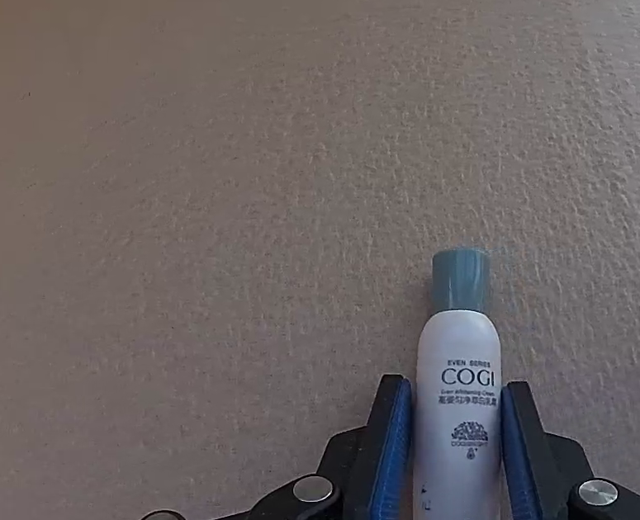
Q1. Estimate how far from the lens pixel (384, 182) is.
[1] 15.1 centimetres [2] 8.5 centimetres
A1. 1

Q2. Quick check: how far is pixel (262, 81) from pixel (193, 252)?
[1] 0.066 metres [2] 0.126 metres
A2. 1

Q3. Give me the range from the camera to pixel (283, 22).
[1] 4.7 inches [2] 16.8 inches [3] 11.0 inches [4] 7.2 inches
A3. 4

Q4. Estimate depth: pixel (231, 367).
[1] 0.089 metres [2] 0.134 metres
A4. 2

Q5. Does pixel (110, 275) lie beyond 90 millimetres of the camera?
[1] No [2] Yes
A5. 2

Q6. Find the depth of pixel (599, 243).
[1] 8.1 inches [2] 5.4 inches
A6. 2

